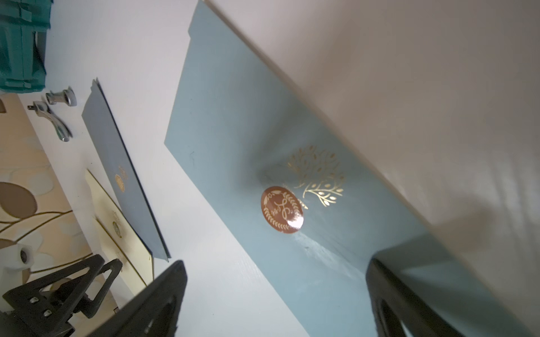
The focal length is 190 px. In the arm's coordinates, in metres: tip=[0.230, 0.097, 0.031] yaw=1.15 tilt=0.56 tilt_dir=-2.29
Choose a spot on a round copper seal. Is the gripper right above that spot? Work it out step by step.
Round copper seal: pixel (280, 204)
Going straight down, the gripper lands at: (299, 238)
Gap right in the picture ≈ -0.014 m
Gap up in the picture ≈ 0.019 m
Picture right, in the arm's axes = (cos(yaw), sin(yaw)) = (cos(1.15), sin(1.15)) = (0.408, 0.913)
Picture up, in the arm's axes = (-sin(yaw), cos(yaw)) = (-0.913, 0.408)
Move = gap right × picture right + gap up × picture up = -0.014 × (0.408, 0.913) + 0.019 × (-0.913, 0.408) = (-0.023, -0.005) m
New position = tip + move = (0.230, 0.097) + (-0.023, -0.005) = (0.207, 0.092) m
Distance to move = √((-0.023)² + (-0.005)²) = 0.024 m
Lined up (within 0.02 m)? 0.024 ≥ 0.02, so no
